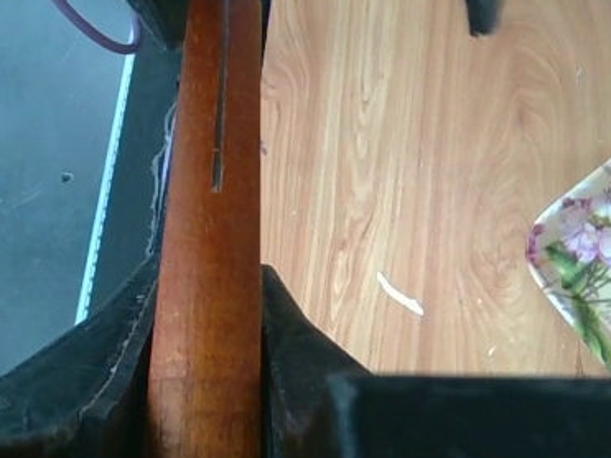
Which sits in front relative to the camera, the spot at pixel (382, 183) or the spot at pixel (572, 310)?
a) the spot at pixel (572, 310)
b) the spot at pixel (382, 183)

a)

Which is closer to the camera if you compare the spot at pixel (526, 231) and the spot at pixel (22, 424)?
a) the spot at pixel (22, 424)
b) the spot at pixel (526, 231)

a)

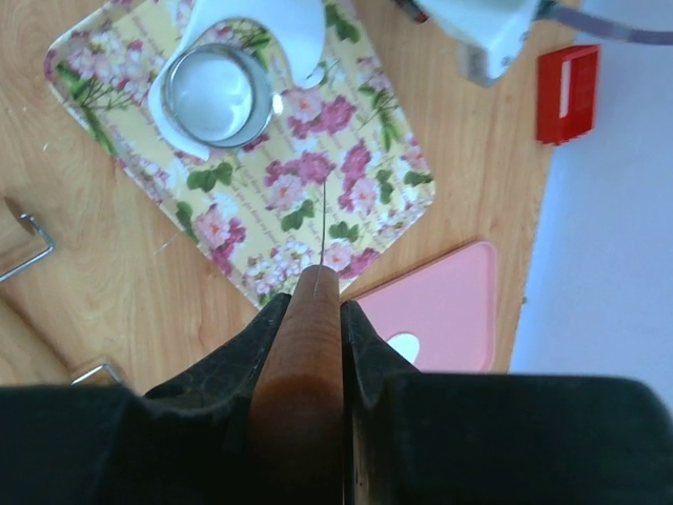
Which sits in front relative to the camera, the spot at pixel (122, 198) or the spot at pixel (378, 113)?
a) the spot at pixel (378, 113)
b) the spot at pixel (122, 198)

b)

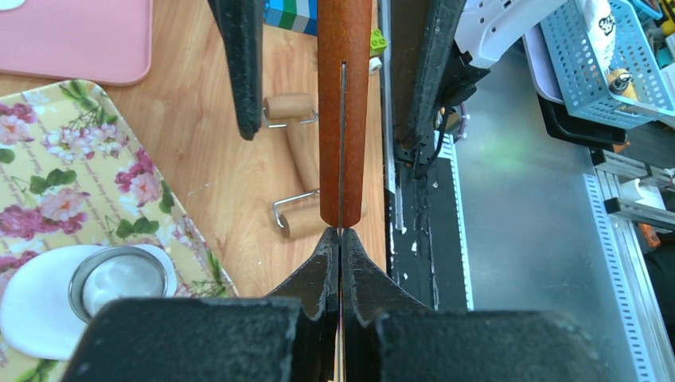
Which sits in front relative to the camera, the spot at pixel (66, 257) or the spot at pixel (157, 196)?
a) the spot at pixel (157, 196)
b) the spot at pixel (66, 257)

b)

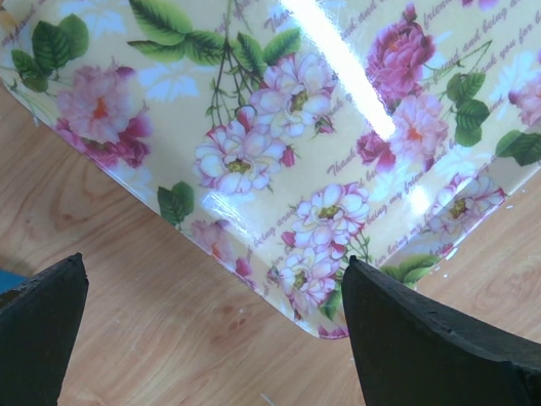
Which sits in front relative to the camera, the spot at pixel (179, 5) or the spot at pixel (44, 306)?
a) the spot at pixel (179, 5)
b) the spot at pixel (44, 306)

b)

